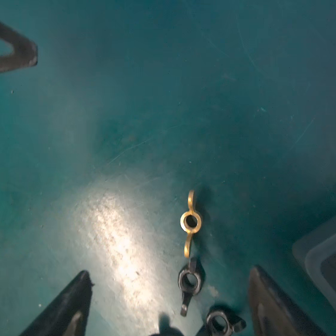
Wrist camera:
whats the distance to the brass wing nut located at x=190, y=221 from the gripper fingers It measures 8 centimetres.
